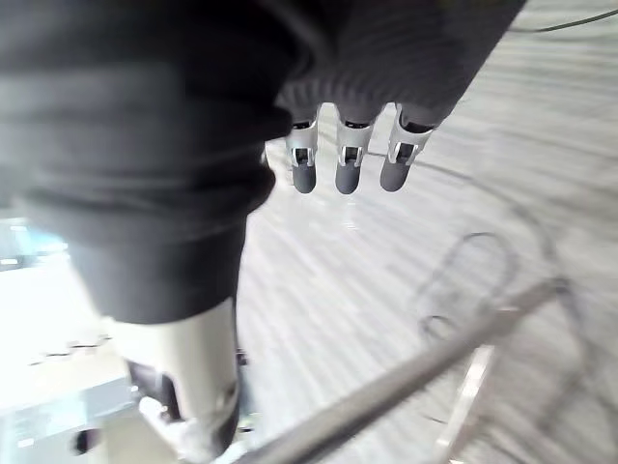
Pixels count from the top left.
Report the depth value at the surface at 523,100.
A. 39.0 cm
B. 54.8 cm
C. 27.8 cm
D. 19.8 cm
B.

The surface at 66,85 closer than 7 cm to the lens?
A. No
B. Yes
B.

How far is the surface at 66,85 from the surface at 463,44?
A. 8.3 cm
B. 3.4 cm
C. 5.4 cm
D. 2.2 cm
A.

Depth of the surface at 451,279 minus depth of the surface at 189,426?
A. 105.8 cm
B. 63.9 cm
B.

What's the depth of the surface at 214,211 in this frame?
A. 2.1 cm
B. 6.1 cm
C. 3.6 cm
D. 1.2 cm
B.

